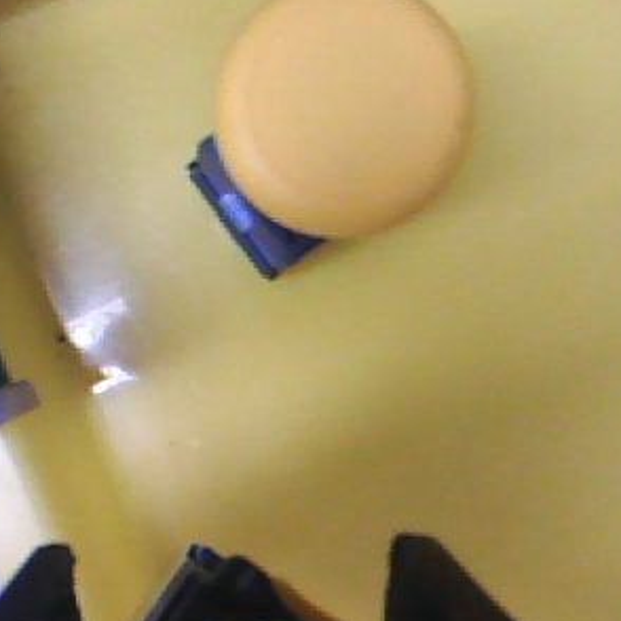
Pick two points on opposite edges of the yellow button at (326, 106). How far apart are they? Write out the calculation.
Real size ≈ 3.8 cm
Edges: (218, 106), (472, 106)
Size in the image = 472 - 218 = 254 px
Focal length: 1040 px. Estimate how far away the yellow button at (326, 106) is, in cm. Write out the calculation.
Distance = focal length * real size / size in the image = 1040 * 3.8 / 254 = 15.6 cm
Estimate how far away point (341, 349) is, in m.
0.229
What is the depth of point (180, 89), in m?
0.230
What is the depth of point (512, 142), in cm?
23.2
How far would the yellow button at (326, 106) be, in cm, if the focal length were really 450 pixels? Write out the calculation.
Distance = focal length * real size / size in the image = 450 * 3.8 / 254 = 6.7 cm
